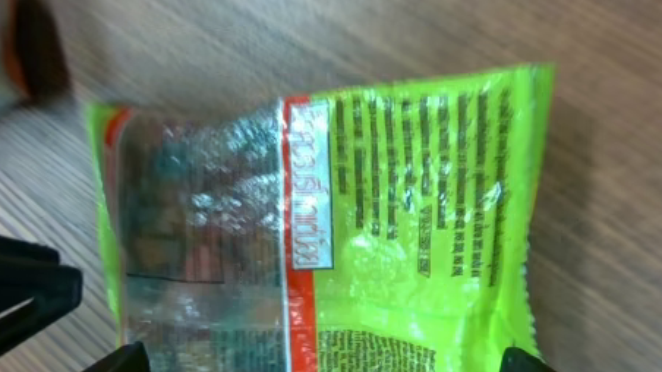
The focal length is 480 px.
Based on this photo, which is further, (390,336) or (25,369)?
(25,369)

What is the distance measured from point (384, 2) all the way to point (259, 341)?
116 millimetres

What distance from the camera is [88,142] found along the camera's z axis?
0.640 feet

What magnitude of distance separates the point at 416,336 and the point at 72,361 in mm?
170

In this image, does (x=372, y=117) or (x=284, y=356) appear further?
(x=284, y=356)

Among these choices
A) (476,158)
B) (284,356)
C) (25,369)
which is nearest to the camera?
(476,158)

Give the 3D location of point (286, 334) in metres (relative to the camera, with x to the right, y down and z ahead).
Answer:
(-0.014, 0.047, 0.150)

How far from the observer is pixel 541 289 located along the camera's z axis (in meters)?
0.148

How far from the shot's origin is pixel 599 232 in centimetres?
14.1

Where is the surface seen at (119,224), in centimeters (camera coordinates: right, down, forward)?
(-7.6, 1.4, 16.8)

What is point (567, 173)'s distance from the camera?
142 millimetres

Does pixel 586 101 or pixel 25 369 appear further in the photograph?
pixel 25 369

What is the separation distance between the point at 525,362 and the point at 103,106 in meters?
0.175

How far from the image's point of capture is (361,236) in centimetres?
13.9

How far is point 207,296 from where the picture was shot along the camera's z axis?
158 millimetres

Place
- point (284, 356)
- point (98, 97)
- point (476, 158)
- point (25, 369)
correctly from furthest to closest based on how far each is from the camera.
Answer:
point (25, 369) → point (98, 97) → point (284, 356) → point (476, 158)

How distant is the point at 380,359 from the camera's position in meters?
0.143

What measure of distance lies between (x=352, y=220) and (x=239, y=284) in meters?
0.045

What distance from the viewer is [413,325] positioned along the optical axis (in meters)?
0.138

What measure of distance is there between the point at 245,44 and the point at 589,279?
13.6 centimetres

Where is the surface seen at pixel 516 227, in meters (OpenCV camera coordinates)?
(0.049, 0.011, 0.127)

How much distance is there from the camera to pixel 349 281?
14.2 centimetres

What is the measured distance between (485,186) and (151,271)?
0.374ft
